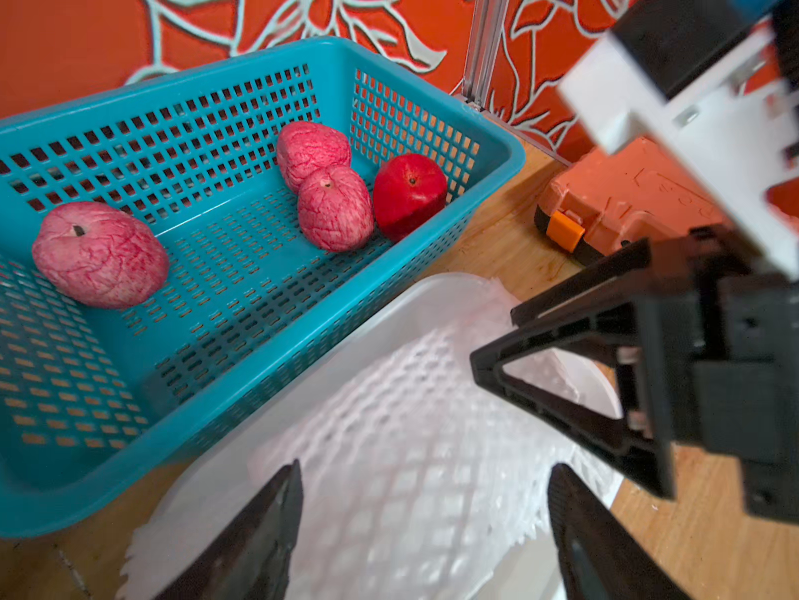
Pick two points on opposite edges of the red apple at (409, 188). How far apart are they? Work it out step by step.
Physical size: about 7.3 cm
Opposite edges: (374, 215), (439, 167)
Apparent size = sqrt((439 - 374)^2 + (215 - 167)^2) = 81 px
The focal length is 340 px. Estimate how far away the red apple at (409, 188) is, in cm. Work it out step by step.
Distance from the camera = focal length * physical size / apparent size = 340 * 7.3 / 81 = 30.6 cm
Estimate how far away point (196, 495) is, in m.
0.147
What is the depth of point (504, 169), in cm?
26.1
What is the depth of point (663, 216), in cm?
33.3
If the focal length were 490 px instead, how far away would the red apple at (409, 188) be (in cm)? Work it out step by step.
Distance from the camera = focal length * physical size / apparent size = 490 * 7.3 / 81 = 44.2 cm
